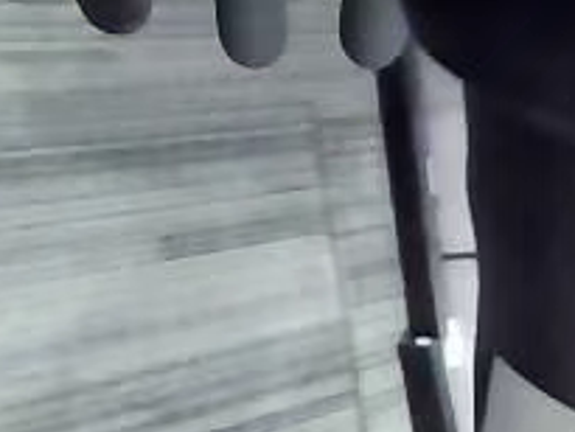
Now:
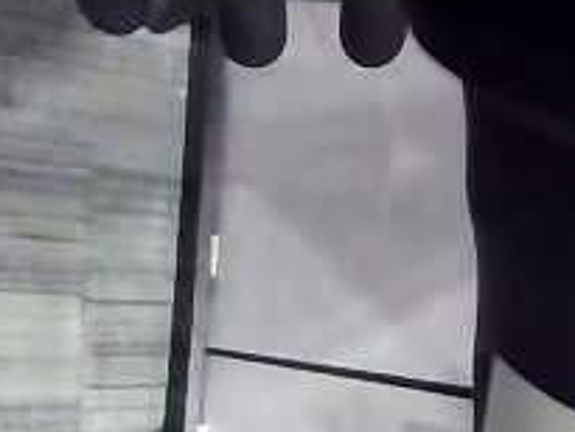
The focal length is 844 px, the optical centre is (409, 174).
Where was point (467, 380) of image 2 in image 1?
out of view
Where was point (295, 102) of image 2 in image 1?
hidden
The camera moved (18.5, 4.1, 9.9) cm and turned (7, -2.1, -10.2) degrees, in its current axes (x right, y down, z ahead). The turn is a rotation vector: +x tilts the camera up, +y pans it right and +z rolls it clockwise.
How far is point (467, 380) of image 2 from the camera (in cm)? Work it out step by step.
In image 1: out of view, so can't triangulate
Depth ~ 42.5 cm
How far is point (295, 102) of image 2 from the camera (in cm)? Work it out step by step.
In image 1: hidden, so can't triangulate
Depth ~ 61.6 cm
